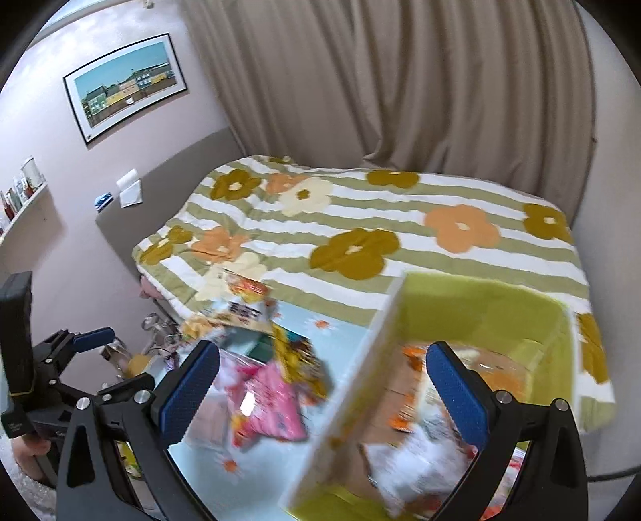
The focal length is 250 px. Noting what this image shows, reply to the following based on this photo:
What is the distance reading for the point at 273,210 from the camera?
1.107 m

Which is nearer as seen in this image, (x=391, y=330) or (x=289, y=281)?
(x=391, y=330)

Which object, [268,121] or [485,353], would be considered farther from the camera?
[268,121]

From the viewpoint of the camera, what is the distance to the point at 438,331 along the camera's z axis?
1.075 feet

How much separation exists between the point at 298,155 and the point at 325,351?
4.752ft

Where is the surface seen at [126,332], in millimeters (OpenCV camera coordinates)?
(-1114, 339, 1052)

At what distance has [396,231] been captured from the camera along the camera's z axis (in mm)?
811

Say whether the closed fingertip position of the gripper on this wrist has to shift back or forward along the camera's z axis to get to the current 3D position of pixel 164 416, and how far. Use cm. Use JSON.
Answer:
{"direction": "back", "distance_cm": 7.1}

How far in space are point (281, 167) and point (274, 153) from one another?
0.806ft

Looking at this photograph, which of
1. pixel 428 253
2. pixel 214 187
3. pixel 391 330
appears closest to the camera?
pixel 391 330

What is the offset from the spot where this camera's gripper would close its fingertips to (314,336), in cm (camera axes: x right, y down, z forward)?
(-1.3, 7.2, 29.0)

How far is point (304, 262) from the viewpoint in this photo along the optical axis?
0.810m

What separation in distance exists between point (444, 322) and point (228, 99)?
1768 mm

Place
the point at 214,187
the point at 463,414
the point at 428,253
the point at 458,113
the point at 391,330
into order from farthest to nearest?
the point at 214,187 → the point at 458,113 → the point at 428,253 → the point at 391,330 → the point at 463,414

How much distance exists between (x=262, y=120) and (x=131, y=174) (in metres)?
0.880

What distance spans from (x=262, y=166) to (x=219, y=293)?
0.943 metres

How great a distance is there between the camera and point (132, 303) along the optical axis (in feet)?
3.535

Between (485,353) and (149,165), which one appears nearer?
(485,353)

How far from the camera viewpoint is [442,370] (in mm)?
92

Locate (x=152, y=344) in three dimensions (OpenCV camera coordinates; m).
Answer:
(-1.025, 0.427, 1.191)

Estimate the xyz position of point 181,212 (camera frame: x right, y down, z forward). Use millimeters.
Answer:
(-759, -331, 1157)

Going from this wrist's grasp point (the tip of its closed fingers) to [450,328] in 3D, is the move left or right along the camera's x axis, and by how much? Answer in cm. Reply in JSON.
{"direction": "right", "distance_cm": 18.5}

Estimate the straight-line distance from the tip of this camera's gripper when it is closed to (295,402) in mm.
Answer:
224

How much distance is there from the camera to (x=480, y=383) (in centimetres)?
7.1

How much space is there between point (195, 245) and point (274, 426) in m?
0.880

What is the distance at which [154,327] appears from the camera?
117.2cm

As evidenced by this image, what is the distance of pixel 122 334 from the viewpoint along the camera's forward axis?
1.030 metres
